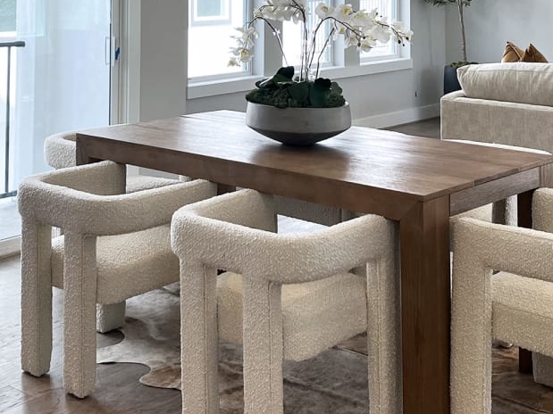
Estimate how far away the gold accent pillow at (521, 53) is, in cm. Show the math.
Edge pixels: (501, 58), (547, 59)
Actual size ~ 26.2 cm
Apparent size = sqrt((547 - 501)**2 + (59 - 58)**2) = 46 px
Focal length ~ 910 px
Distance from the camera = focal length * actual size / apparent size = 910 * 26.2 / 46 = 518.3 cm
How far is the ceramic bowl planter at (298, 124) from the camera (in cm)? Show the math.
Edge pixels: (245, 122), (351, 124)
Actual size ~ 33.9 cm
Apparent size = sqrt((351 - 245)**2 + (124 - 122)**2) = 106 px
Distance from the camera = focal length * actual size / apparent size = 910 * 33.9 / 106 = 291.0 cm
